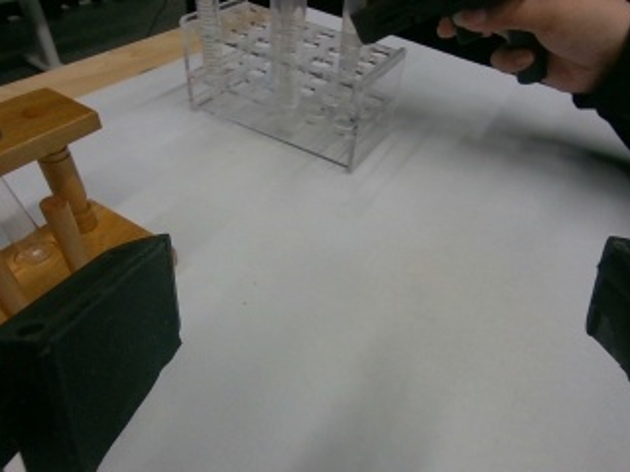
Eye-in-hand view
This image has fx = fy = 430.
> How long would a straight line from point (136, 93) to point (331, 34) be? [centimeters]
17.8cm.
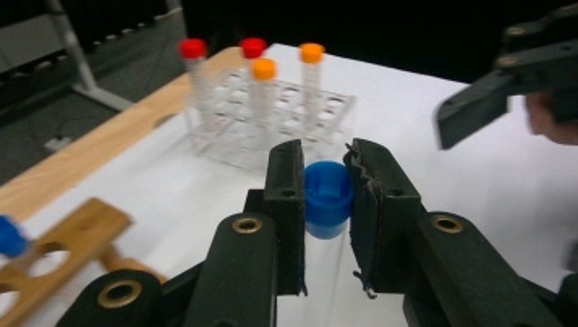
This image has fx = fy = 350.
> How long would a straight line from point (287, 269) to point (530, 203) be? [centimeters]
34.2cm.
